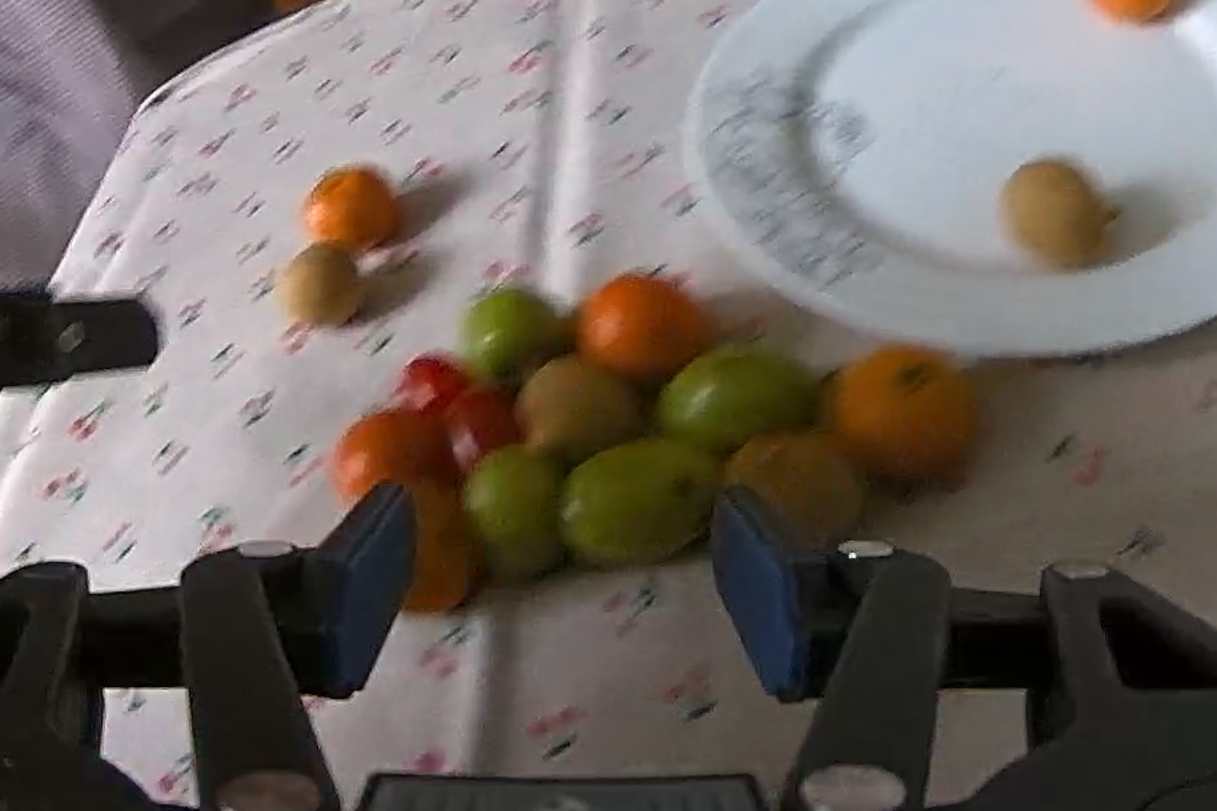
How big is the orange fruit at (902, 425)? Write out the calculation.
True size ≈ 3.0 cm
Edges: (902, 345), (902, 484)
Apparent size = 484 - 345 = 139 px
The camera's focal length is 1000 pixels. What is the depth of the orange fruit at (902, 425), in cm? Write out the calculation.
Distance = focal length * true size / apparent size = 1000 * 3.0 / 139 = 21.6 cm
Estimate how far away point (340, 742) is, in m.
0.211
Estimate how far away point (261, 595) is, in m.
0.085
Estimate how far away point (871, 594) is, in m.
0.085
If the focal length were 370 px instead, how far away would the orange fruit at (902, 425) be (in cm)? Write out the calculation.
Distance = focal length * true size / apparent size = 370 * 3.0 / 139 = 8.0 cm
